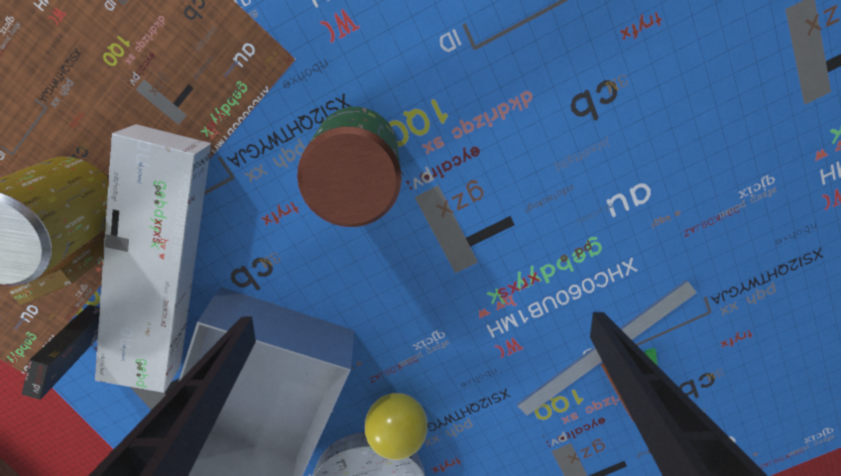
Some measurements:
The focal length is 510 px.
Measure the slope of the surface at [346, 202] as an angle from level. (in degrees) 0°
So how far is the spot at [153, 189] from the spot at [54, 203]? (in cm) 6.8 cm
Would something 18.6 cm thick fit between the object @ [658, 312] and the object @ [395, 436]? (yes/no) no
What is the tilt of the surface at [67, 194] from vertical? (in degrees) 0°
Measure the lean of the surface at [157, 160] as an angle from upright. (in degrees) 90°
